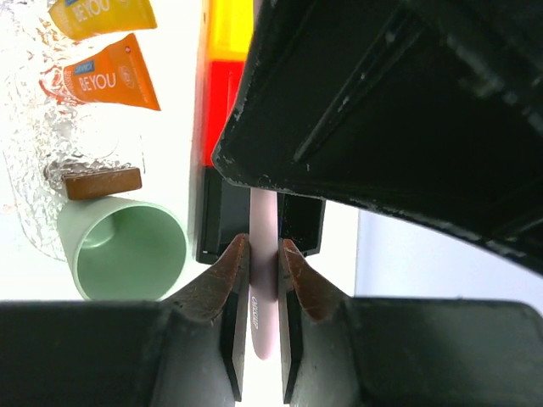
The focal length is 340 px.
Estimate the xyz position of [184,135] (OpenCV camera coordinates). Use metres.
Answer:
(-0.103, -0.081, 0.405)

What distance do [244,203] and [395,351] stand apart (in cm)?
45.8

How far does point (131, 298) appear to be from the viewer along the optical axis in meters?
0.268

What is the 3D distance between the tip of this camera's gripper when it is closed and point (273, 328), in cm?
3.6

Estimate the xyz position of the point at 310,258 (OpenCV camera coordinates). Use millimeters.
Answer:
(75, 103, 618)

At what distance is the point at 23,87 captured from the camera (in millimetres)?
288

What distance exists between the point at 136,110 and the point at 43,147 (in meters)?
0.098

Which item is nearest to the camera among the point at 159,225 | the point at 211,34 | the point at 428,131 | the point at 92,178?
the point at 428,131

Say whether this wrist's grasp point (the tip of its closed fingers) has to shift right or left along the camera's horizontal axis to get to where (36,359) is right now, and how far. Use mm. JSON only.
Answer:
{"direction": "left", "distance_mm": 18}

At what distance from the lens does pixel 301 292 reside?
84 millimetres

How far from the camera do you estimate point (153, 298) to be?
269mm

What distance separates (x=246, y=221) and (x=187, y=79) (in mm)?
211

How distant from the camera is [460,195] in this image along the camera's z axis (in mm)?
68

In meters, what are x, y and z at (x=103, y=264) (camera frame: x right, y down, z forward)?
(-0.160, 0.059, 0.318)

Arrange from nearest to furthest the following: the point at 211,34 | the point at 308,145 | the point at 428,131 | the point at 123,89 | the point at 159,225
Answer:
the point at 428,131
the point at 308,145
the point at 123,89
the point at 159,225
the point at 211,34

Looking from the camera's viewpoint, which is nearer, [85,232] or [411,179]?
[411,179]

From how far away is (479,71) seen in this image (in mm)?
49

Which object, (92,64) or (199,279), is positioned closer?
(199,279)

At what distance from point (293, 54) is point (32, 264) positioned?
1.152 feet

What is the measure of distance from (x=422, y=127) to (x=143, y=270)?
0.936 ft

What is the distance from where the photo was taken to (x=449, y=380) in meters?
0.029

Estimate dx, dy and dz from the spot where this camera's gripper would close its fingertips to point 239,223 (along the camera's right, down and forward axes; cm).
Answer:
(-4.1, 1.2, 33.7)

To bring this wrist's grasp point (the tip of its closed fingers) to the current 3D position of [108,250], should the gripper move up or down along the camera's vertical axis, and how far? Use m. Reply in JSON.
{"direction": "down", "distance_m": 0.031}

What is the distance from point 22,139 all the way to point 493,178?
354 mm

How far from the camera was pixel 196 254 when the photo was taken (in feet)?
1.383

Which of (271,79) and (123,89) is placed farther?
(123,89)

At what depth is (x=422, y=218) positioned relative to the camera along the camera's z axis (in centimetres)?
7.0
